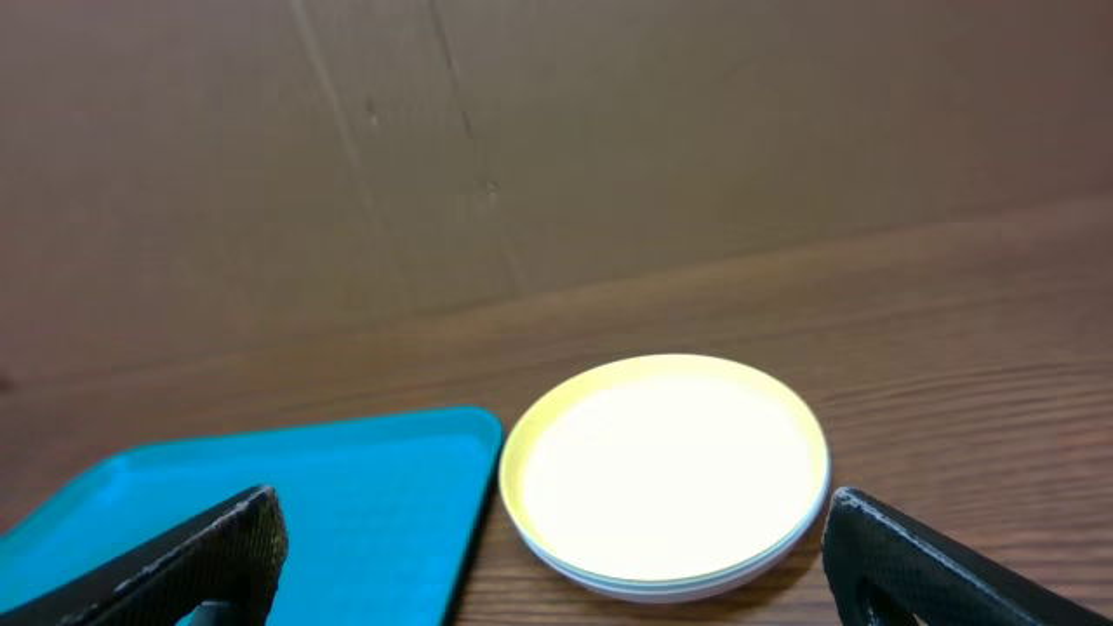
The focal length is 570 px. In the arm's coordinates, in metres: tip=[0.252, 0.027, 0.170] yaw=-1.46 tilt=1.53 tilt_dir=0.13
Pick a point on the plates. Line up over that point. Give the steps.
Plates: at (663, 468)
Spot straight below the gripper: below the picture
Offset right in the picture ≈ 0.021 m
Offset up in the picture ≈ 0.191 m
Picture right, in the arm's axes = (cos(yaw), sin(yaw)) = (cos(-1.46), sin(-1.46)) = (0.111, -0.994)
Picture up, in the arm's axes = (-sin(yaw), cos(yaw)) = (0.994, 0.111)
Move = offset right * picture right + offset up * picture up = 0.021 * (0.111, -0.994) + 0.191 * (0.994, 0.111) = (0.192, 0.000) m
Target = tip + move = (0.252, 0.027) + (0.192, 0.000) = (0.444, 0.027) m
Distance to move = sqrt(0.192^2 + 0.000^2) = 0.192 m
Lined up to begin with (within 0.02 m)? 0.192 >= 0.02, so no
